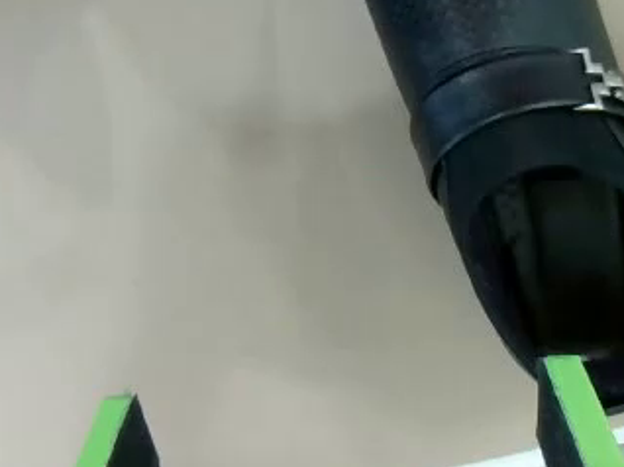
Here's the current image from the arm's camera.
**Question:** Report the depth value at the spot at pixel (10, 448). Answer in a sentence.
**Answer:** That's 43.2 cm.

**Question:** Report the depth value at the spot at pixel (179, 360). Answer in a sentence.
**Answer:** That's 38.0 cm.

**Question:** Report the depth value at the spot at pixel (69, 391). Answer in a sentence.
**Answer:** That's 40.3 cm.

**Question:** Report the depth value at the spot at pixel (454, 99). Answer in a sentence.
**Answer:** That's 22.5 cm.

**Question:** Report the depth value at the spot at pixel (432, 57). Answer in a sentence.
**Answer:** That's 23.5 cm.

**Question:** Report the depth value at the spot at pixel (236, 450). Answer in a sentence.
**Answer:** That's 39.8 cm.

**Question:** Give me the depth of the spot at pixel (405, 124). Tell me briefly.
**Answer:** 31.3 cm, roughly.

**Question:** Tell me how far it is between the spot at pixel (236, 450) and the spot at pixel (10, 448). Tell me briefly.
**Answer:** Around 16.0 cm.

